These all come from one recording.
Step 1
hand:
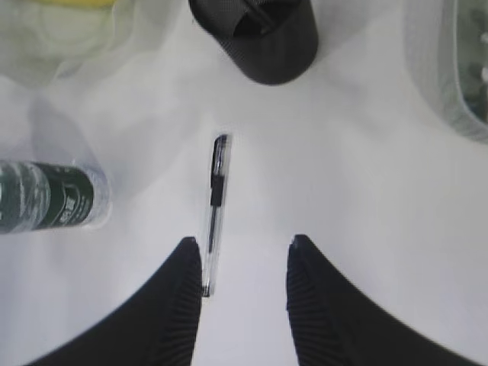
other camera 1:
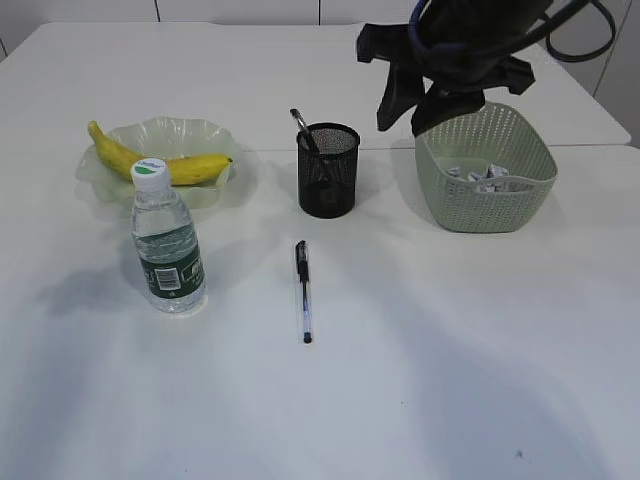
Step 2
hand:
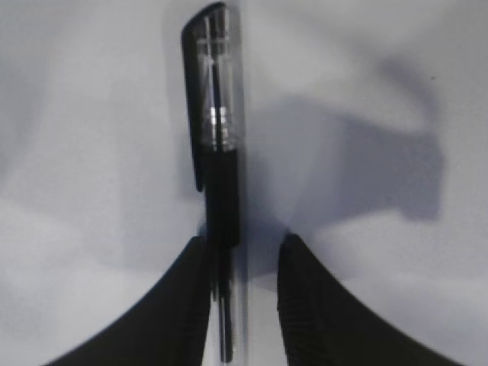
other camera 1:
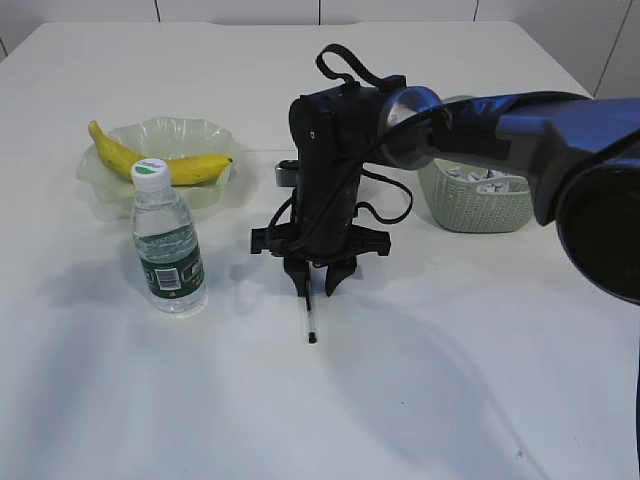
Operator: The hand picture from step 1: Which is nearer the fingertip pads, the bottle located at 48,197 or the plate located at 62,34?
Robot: The bottle
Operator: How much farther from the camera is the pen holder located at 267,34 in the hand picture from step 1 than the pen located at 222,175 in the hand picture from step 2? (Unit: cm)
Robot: 13.8 centimeters
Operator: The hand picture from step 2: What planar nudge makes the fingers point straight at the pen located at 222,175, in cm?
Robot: Left: 0.6 centimeters, up: 2.7 centimeters
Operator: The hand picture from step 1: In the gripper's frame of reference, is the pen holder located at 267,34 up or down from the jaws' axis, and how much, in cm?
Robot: Up: 5.1 centimeters
